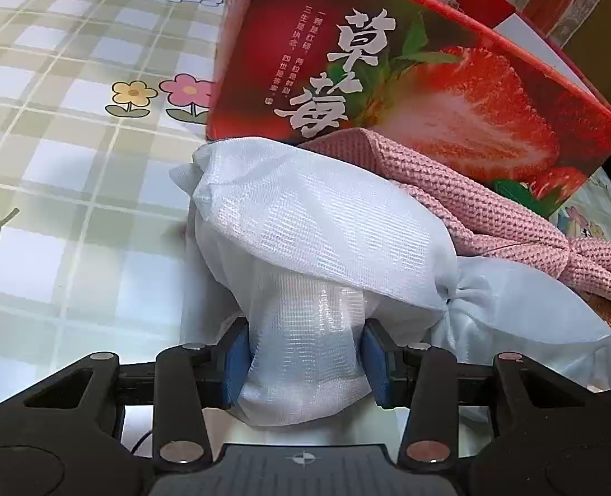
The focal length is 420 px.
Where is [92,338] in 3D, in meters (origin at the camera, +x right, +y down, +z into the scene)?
(-0.086, 0.037, 0.151)

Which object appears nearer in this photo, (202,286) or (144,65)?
(202,286)

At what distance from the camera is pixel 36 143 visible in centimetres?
19.0

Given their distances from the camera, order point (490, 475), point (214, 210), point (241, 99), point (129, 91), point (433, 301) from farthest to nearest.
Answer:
point (129, 91) > point (241, 99) > point (433, 301) > point (214, 210) > point (490, 475)

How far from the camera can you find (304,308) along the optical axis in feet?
0.430

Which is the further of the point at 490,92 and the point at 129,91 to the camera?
the point at 129,91

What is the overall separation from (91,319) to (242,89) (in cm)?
14.0

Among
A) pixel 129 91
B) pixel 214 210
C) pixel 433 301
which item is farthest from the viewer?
pixel 129 91

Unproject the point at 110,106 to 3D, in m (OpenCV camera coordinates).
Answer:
(-0.121, -0.086, 0.227)

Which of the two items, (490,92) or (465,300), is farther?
(490,92)

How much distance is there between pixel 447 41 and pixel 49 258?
0.224 meters

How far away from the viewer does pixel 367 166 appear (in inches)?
8.66

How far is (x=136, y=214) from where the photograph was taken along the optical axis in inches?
7.60

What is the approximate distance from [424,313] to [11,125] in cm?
23.6

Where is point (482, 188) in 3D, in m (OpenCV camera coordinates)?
(0.101, -0.033, 0.222)

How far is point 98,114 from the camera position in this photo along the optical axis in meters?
0.220

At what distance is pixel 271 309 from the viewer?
0.132 metres

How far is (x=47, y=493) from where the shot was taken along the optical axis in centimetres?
4.4

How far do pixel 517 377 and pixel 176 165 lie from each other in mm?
197

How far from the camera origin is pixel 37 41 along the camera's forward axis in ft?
0.768

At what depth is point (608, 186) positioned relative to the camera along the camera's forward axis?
52.0 cm

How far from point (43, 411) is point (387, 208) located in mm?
125

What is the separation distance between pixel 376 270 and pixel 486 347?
0.070 meters
